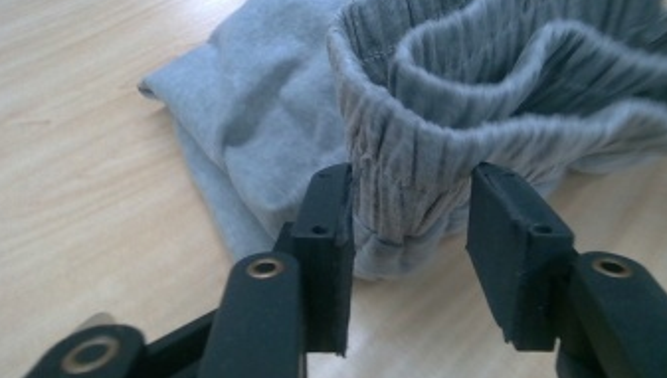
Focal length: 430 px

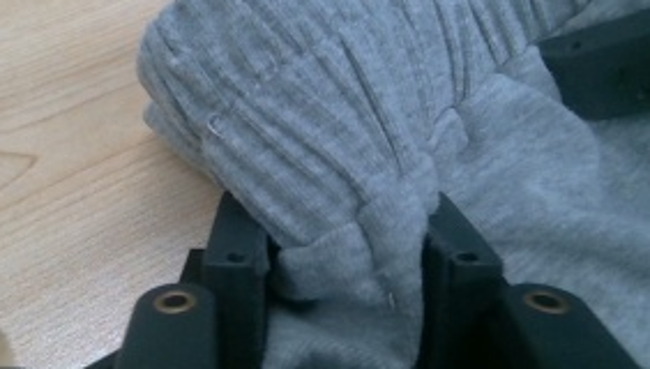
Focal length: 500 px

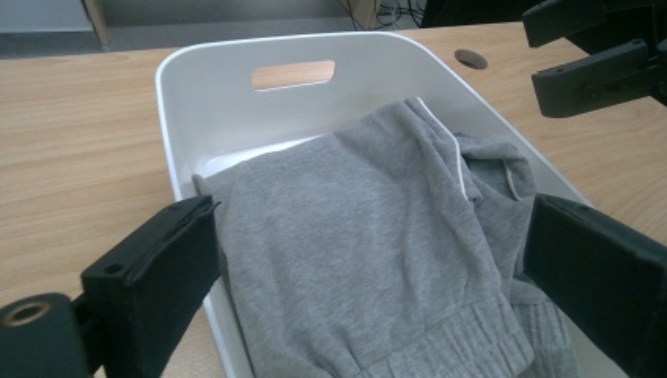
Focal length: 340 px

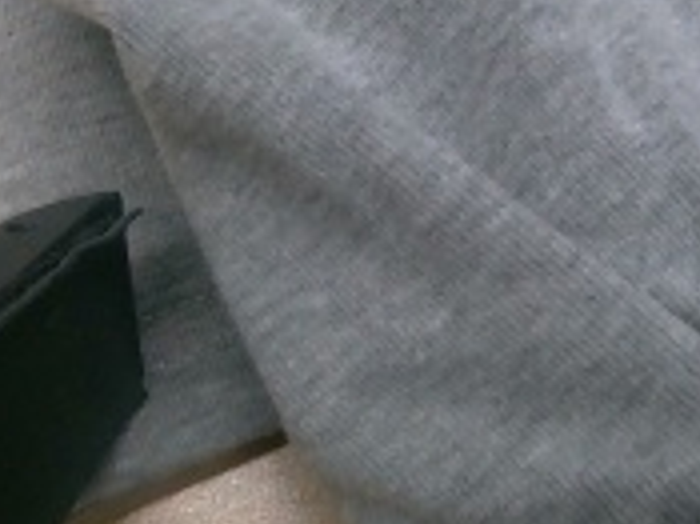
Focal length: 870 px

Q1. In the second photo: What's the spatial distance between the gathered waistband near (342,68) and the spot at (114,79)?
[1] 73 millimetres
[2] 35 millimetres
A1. [1] 73 millimetres

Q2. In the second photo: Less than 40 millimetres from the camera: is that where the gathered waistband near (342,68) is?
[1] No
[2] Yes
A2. [1] No

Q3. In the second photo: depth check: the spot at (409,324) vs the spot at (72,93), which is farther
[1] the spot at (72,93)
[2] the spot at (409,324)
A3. [1] the spot at (72,93)

